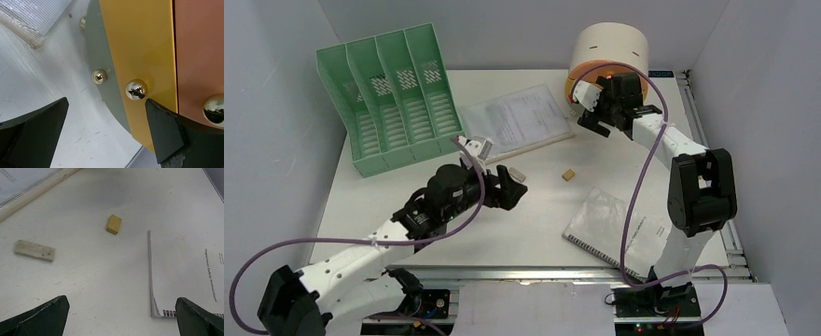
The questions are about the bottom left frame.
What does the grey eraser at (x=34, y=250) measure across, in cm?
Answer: 2.2 cm.
